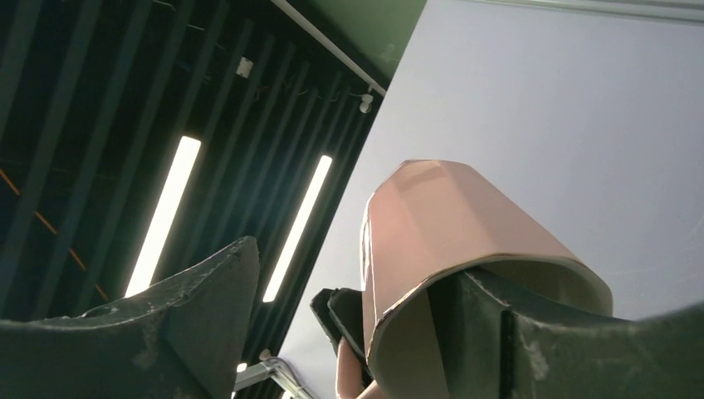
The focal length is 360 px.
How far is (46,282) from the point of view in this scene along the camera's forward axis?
1.484 m

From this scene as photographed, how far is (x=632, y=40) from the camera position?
628 millimetres

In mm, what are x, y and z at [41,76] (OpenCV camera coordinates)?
(-1123, -465, 1301)

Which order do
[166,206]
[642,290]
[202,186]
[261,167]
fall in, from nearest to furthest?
[642,290], [166,206], [202,186], [261,167]

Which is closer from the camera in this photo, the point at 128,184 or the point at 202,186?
the point at 128,184

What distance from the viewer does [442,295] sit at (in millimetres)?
124

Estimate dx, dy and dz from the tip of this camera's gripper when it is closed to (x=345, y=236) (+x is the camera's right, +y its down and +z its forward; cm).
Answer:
(-0.2, 6.3, 74.6)

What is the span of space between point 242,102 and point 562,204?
1680 mm

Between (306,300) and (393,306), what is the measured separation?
867mm

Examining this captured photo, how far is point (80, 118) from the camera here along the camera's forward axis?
4.616 feet

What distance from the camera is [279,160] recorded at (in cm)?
234.0

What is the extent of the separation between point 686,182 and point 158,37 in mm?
1774

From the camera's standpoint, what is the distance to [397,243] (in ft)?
0.453

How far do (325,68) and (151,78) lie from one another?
1071mm

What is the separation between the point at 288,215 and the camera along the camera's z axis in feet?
8.761

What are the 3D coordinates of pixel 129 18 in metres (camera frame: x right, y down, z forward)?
(-0.849, -0.719, 1.380)

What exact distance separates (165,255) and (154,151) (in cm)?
61.7

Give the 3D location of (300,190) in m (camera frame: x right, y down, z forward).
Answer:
(-0.343, -0.097, 2.644)

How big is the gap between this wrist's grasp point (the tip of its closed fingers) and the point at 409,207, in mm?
34

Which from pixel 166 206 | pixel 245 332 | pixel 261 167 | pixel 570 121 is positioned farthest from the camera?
pixel 261 167

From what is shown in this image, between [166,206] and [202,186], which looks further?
[202,186]

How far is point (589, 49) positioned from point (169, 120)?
5.397 feet

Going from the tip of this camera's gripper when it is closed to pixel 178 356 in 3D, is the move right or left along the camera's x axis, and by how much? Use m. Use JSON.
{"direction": "left", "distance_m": 0.034}

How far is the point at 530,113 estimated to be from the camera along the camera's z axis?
702 mm

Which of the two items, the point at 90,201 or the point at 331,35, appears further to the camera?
the point at 331,35

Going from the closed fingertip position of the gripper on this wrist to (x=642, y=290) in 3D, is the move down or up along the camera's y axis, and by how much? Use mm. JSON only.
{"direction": "down", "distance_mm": 125}

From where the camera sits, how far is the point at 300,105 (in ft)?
7.424
